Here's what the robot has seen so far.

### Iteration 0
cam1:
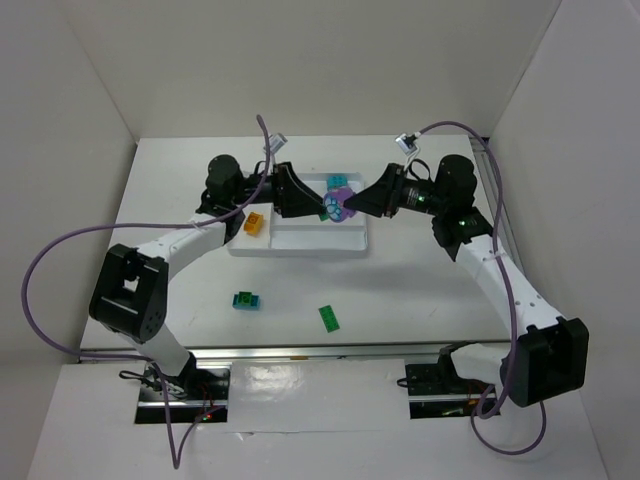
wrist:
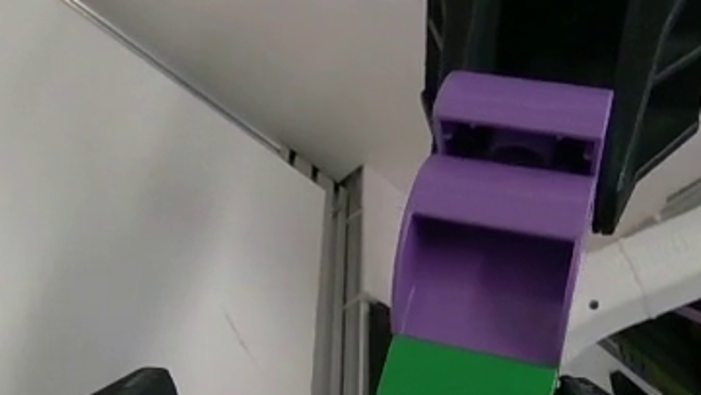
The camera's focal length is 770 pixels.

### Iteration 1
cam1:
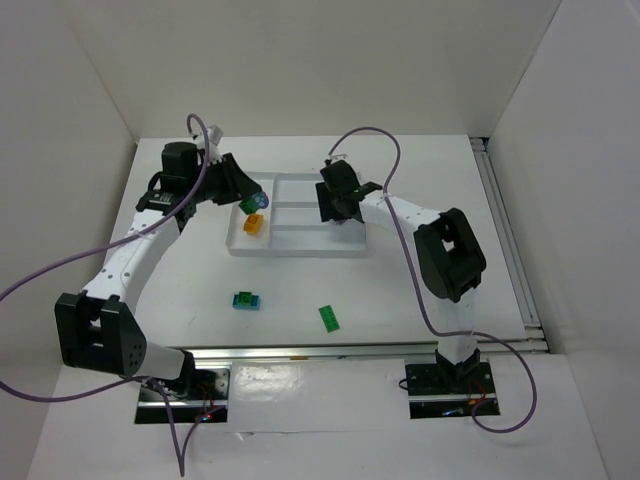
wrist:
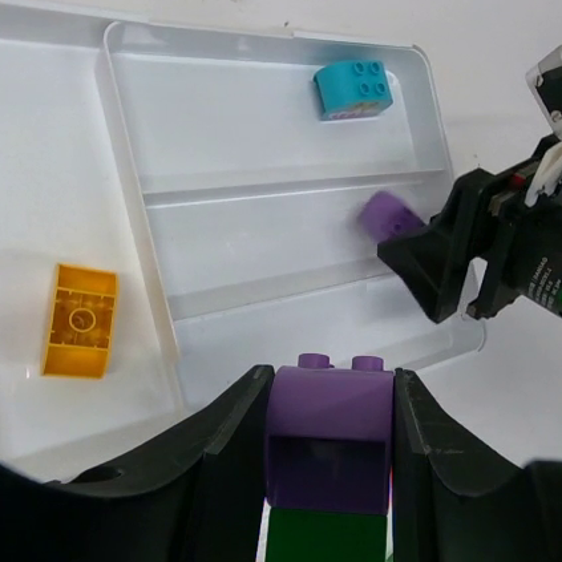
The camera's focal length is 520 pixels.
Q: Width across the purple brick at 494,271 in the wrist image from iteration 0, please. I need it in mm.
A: roughly 31 mm
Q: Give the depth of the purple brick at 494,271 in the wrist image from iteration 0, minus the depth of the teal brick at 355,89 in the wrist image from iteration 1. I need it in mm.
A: -254 mm
